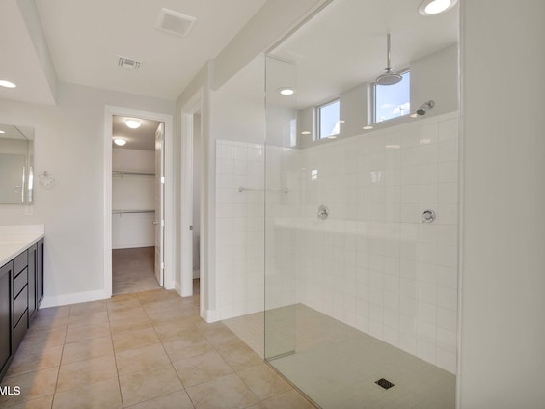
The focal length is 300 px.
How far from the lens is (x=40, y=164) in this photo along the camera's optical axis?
10.8ft

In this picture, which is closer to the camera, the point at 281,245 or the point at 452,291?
the point at 452,291

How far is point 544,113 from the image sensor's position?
88 centimetres

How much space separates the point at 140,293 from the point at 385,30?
12.7ft

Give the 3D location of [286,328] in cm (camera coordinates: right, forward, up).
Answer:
(11, 254, -105)

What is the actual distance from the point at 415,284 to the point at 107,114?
148 inches

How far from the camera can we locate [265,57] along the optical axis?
2.35m

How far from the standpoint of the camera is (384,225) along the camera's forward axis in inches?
101

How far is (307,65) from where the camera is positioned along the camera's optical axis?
2.54m

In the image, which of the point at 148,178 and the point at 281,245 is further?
the point at 148,178

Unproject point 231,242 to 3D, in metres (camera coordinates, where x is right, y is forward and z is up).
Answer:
(-0.43, 3.15, -0.40)

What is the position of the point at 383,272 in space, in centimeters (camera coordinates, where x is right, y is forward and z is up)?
(94, 257, -58)

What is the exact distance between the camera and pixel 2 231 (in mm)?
3104

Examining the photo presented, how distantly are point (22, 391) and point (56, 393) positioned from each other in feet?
0.71

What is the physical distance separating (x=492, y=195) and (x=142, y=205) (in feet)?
25.0

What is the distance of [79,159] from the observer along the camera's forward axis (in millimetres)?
3452

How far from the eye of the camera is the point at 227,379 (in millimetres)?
2005

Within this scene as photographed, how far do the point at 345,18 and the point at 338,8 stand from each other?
17 cm

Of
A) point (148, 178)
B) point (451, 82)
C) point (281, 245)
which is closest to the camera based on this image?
point (451, 82)

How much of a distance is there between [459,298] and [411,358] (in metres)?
1.51

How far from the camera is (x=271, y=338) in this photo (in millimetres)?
2374

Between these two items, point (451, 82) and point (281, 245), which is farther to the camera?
point (281, 245)

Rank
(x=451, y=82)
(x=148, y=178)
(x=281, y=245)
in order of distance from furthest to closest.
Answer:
(x=148, y=178)
(x=281, y=245)
(x=451, y=82)
